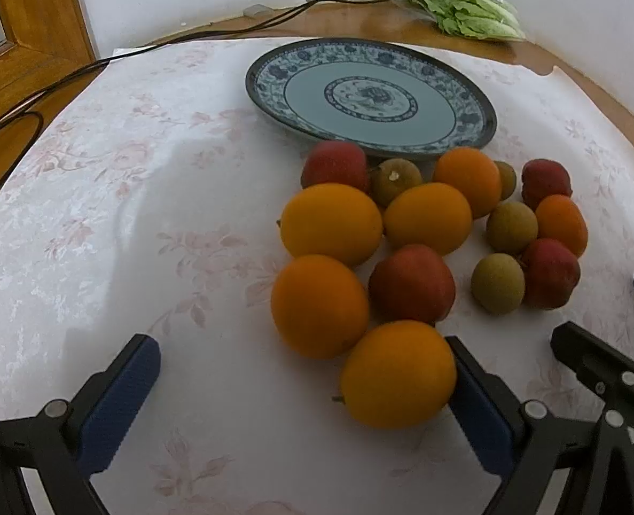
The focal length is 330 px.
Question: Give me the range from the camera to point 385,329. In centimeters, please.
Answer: 9.4 centimeters

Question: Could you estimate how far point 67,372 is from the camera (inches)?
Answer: 3.9 inches

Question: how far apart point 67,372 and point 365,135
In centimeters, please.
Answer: 19.5 centimeters

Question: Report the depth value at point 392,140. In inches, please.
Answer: 7.1 inches

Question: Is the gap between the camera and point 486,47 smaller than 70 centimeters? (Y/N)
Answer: Y

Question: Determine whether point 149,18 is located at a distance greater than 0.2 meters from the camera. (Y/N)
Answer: Y

